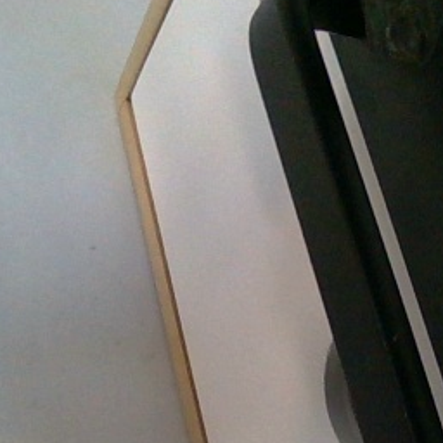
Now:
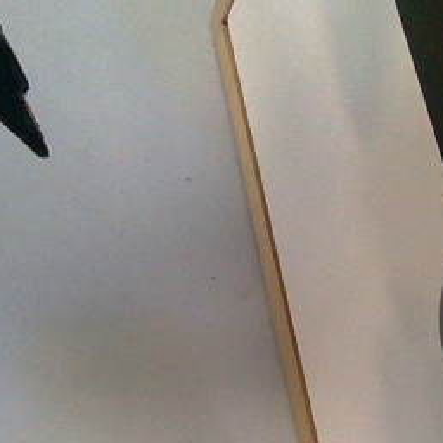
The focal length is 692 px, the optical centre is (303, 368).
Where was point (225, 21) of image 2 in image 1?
[129, 98]
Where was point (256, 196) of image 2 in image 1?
[160, 263]
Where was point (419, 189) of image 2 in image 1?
[305, 268]
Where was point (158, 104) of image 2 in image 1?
[63, 175]
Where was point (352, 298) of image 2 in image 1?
[249, 364]
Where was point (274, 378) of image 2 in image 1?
[178, 438]
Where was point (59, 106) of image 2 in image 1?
out of view
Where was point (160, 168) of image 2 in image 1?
[65, 237]
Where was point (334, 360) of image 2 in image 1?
[235, 422]
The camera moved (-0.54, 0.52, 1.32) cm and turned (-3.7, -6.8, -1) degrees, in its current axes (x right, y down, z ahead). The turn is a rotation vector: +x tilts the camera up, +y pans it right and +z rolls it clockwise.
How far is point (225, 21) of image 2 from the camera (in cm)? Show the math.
In image 1: (129, 98)
Lens distortion: small
Without the rotation = (129, 98) rotated by (3.7, 6.8, 1) degrees = (216, 49)
Parallax in y = 49 - 21 = 28 px
Pixels from centre = 49 - 368 = -319 px
Depth = (focal length · move down - pixels from centre · move ahead) / parallax = (692 · 0.52 - (-319) · 1.32) / 28 = (359.84 - (-421.08)) / 28 = 780.92 / 28 = 27.9 cm
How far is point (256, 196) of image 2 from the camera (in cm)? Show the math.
In image 1: (160, 263)
Lens distortion: small
Without the rotation = (160, 263) rotated by (3.7, 6.8, 1) degrees = (245, 217)
Parallax in y = 217 - 196 = 21 px
Pixels from centre = 217 - 368 = -151 px
Depth = (focal length · move down - pixels from centre · move ahead) / parallax = (692 · 0.52 - (-151) · 1.32) / 21 = (359.84 - (-199.32)) / 21 = 559.16 / 21 = 26.6 cm
